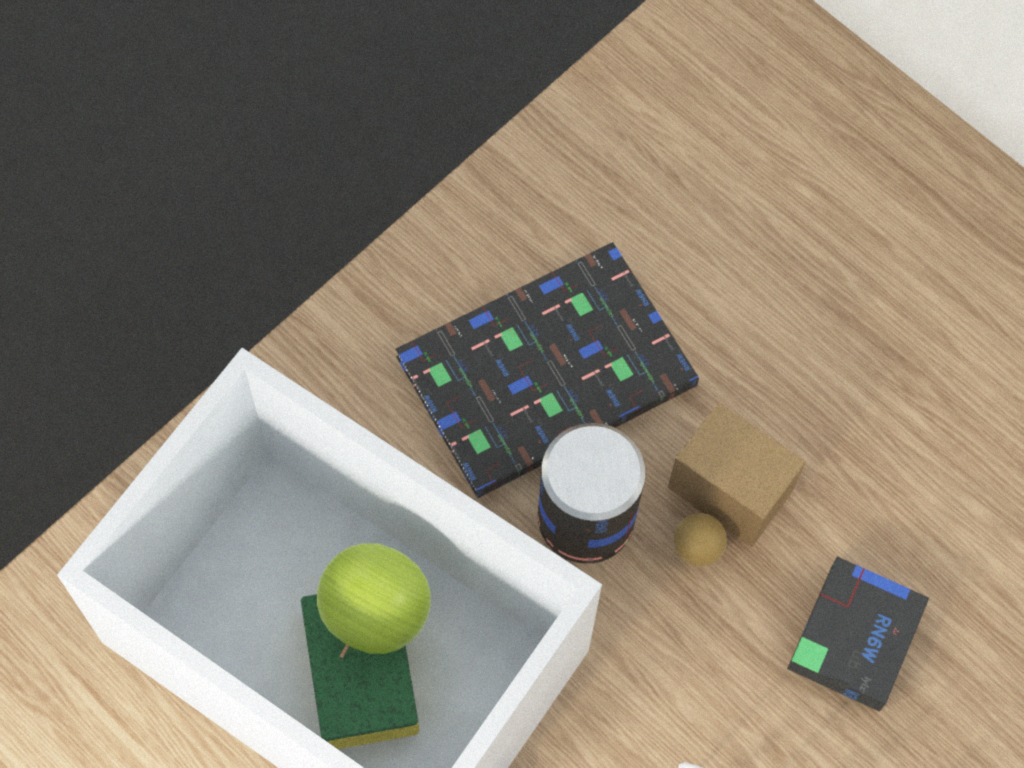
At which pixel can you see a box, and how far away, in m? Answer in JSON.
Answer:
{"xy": [858, 634], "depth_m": 1.442}

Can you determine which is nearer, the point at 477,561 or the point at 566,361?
the point at 477,561

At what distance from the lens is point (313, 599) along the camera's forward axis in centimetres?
143.0

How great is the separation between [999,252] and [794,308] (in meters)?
0.177

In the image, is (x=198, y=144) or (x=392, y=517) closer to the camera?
(x=392, y=517)

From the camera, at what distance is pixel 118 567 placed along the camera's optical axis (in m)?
1.360

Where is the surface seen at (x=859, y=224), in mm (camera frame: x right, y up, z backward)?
(283, 130, -1602)

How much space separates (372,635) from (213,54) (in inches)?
47.95

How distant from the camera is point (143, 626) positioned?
1288mm

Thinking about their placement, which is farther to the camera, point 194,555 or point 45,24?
point 45,24

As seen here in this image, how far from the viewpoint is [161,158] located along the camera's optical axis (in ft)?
7.659

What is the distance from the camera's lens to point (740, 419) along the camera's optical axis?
1.462 meters

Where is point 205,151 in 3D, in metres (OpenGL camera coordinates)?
(-0.365, 0.277, -2.339)

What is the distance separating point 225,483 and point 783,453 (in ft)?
1.360

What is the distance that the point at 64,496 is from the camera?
2169mm

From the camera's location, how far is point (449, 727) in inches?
56.46

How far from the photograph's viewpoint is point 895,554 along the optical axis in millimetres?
1494

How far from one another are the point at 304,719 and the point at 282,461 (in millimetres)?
200
